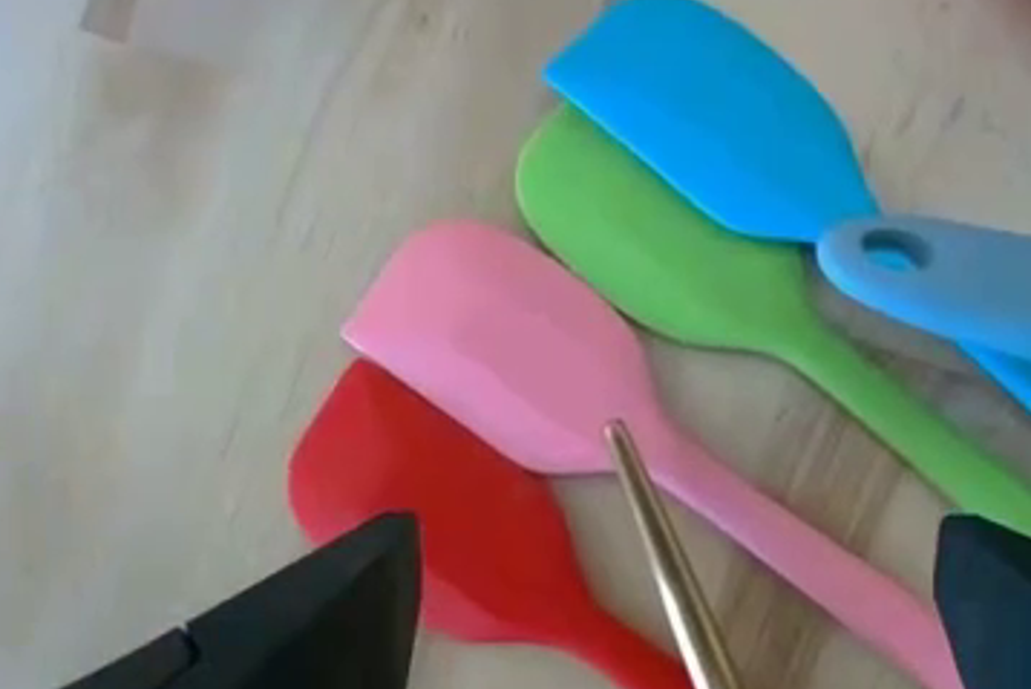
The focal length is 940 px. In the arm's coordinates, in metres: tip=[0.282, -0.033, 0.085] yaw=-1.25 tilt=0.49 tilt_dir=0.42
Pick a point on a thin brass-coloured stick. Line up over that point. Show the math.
Thin brass-coloured stick: pixel (692, 615)
Spot straight below the gripper: (668, 541)
Offset right in the picture ~ 0.005 m
Offset up in the picture ~ -0.014 m
Picture right, in the arm's axes = (cos(yaw), sin(yaw)) = (cos(-1.25), sin(-1.25)) = (0.315, -0.949)
Picture up, in the arm's axes = (-sin(yaw), cos(yaw)) = (0.949, 0.315)
Move = offset right * picture right + offset up * picture up = 0.005 * (0.315, -0.949) + (-0.014) * (0.949, 0.315) = (-0.012, -0.009) m
New position = tip + move = (0.282, -0.033) + (-0.012, -0.009) = (0.270, -0.042) m
Length of the move = sqrt((-0.012)**2 + (-0.009)**2) = 0.015 m
Lined up to begin with (within 0.02 m)? 0.015 < 0.02, so yes
